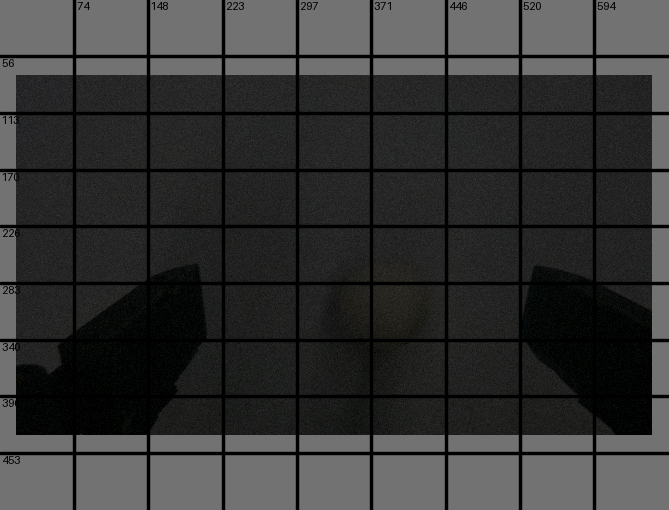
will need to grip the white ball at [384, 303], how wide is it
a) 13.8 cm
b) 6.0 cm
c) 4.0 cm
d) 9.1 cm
c) 4.0 cm
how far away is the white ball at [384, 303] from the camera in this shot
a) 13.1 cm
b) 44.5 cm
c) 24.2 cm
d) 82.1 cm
a) 13.1 cm
